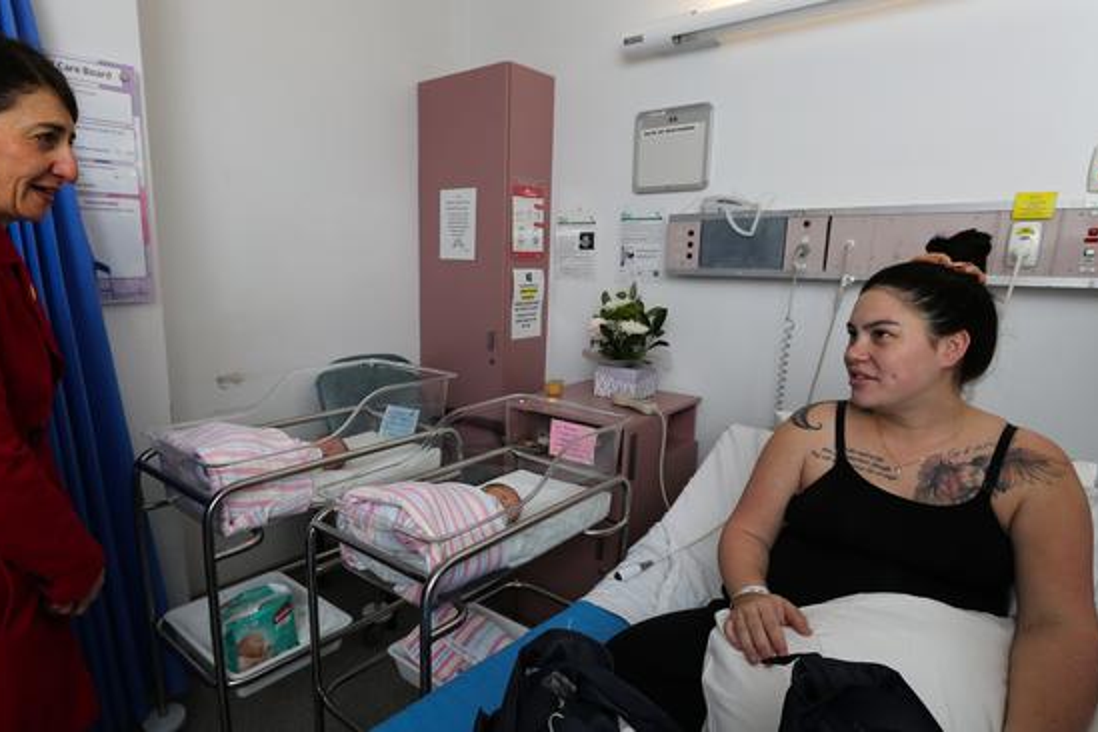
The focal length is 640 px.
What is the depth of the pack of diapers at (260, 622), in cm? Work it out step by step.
Opposite edges: (259, 583), (258, 665)
True size ≈ 21.5 cm
Apparent size = √((259 - 258)² + (665 - 583)²) = 82 px
Distance from the camera = focal length × true size / apparent size = 640 × 21.5 / 82 = 167.8 cm
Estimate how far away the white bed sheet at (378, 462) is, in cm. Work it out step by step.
Opposite edges: (315, 482), (440, 448)
True size ≈ 36.2 cm
Apparent size = √((440 - 315)² + (482 - 448)²) = 130 px
Distance from the camera = focal length × true size / apparent size = 640 × 36.2 / 130 = 178.2 cm
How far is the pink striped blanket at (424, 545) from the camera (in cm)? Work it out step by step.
Opposite edges: (335, 520), (510, 520)
True size ≈ 36.1 cm
Apparent size = 510 - 335 = 175 px
Distance from the camera = focal length × true size / apparent size = 640 × 36.1 / 175 = 132.0 cm
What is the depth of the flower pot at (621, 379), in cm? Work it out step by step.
Opposite edges: (592, 382), (658, 381)
True size ≈ 23.4 cm
Apparent size = √((658 - 592)² + (382 - 381)²) = 66 px
Distance from the camera = focal length × true size / apparent size = 640 × 23.4 / 66 = 226.9 cm
